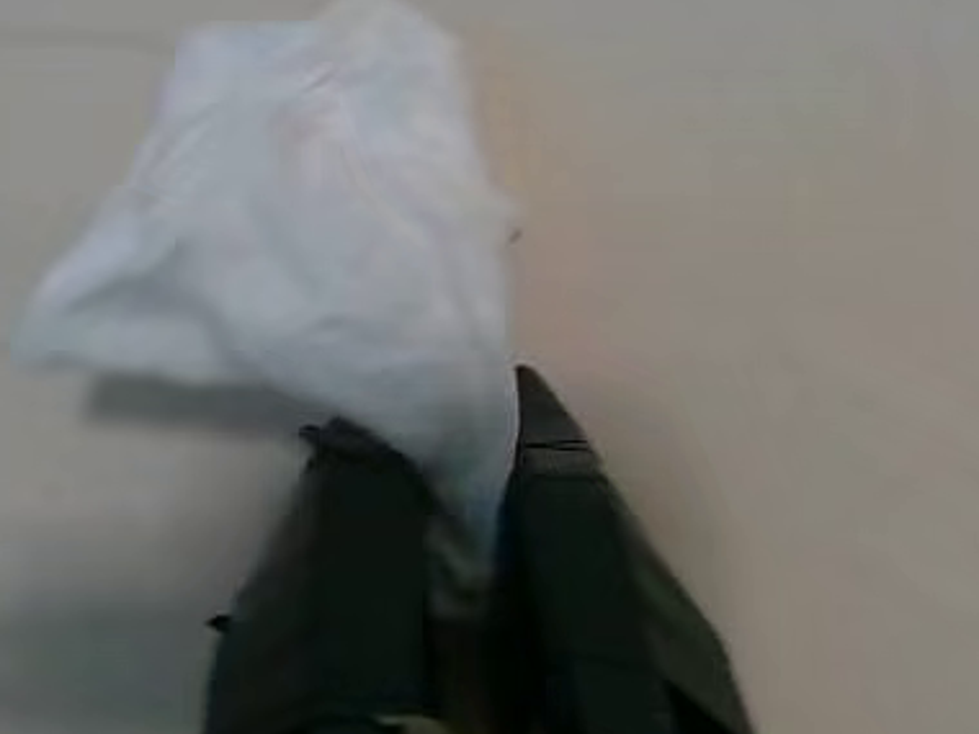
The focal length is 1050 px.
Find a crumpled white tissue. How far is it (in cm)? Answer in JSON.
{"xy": [292, 238], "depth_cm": 9.4}
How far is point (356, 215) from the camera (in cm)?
9.3
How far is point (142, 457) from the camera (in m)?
0.09
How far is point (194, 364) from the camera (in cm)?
8.9
